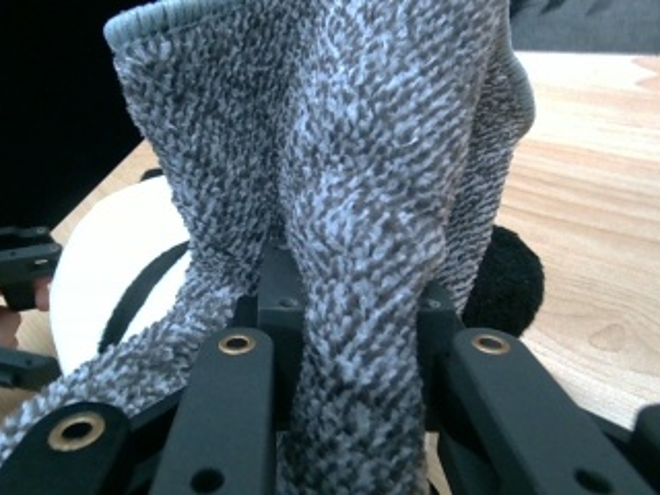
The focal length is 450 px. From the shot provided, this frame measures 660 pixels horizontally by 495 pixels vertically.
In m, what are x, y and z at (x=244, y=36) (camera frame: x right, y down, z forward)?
(-0.017, -0.041, 0.086)

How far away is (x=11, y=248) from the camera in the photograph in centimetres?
27.8

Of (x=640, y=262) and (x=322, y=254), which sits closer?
(x=322, y=254)

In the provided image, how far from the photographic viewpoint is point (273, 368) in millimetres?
68

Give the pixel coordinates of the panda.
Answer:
(112, 271)

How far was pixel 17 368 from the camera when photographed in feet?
0.70

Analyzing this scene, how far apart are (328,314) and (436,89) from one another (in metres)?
0.04

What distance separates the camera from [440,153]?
0.260 feet

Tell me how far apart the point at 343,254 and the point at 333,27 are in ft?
0.13

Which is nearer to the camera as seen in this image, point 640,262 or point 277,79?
point 277,79

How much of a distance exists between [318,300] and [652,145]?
10.15 inches

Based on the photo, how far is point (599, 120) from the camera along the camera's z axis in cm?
27.8

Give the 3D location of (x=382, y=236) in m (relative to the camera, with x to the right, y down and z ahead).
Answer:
(0.009, -0.002, 0.077)

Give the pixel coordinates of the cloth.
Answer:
(359, 155)

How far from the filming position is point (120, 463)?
5.4 cm

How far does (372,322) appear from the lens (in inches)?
2.95

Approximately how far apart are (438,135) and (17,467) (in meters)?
0.08

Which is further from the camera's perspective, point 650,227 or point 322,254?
point 650,227

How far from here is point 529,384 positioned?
6.6cm
